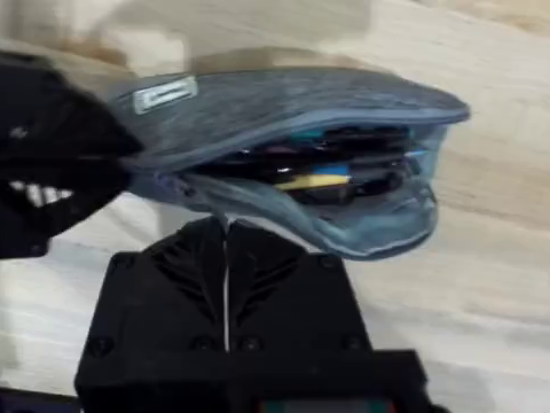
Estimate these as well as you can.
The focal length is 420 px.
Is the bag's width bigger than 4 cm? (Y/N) Y
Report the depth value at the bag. 22.8 cm
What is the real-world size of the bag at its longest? 21.3 cm
